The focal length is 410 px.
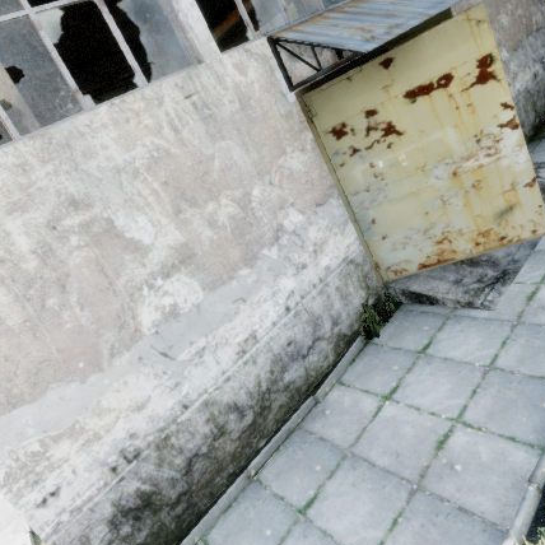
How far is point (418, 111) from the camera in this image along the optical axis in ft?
21.9

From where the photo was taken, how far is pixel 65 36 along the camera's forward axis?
14115mm

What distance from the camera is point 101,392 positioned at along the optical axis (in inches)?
195

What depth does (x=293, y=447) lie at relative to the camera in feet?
20.4

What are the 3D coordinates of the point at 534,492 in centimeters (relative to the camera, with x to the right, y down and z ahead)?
(246, 207, 430)

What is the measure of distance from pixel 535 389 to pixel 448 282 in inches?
105

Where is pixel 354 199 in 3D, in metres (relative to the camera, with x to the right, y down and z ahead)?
(1.46, -1.36, 7.54)

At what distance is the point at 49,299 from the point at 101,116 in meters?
2.34

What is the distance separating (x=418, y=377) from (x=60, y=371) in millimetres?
4927

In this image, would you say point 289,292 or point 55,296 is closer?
point 55,296

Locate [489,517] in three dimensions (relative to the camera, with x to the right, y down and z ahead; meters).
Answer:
(2.09, 2.38, 4.41)

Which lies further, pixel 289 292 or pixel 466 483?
pixel 289 292

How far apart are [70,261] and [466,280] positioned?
6.56 m

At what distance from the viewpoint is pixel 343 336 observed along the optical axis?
7.58m

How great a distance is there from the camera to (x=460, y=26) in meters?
6.03

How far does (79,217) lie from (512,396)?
575 cm

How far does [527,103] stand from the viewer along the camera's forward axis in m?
12.2

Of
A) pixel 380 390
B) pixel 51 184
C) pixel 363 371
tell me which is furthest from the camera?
pixel 363 371

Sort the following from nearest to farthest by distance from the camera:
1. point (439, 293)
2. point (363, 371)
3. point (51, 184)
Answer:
point (51, 184) < point (363, 371) < point (439, 293)

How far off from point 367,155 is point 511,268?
3.21 meters

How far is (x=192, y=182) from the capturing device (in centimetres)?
564

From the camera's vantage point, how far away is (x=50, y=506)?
4635 millimetres

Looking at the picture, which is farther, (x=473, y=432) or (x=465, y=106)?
(x=465, y=106)
